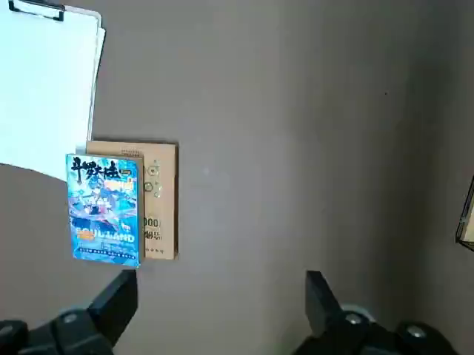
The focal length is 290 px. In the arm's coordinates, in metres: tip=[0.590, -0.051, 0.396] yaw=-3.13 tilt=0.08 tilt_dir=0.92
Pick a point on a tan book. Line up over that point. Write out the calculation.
Tan book: pixel (158, 155)
Where the gripper would land: (248, 168)
Offset right in the picture ≈ -0.165 m
Offset up in the picture ≈ 0.026 m
Picture right, in the arm's axes = (cos(yaw), sin(yaw)) = (cos(-3.13), sin(-3.13)) = (-1.000, -0.012)
Picture up, in the arm's axes = (-sin(yaw), cos(yaw)) = (0.012, -1.000)
Move = offset right · picture right + offset up · picture up = -0.165 · (-1.000, -0.012) + 0.026 · (0.012, -1.000) = (0.165, -0.024) m
Goal = tip + move = (0.590, -0.051) + (0.165, -0.024) = (0.755, -0.075) m
Length of the move = √(0.165² + (-0.024)²) = 0.167 m
Lined up to begin with (within 0.02 m)? 0.167 ≥ 0.02, so no
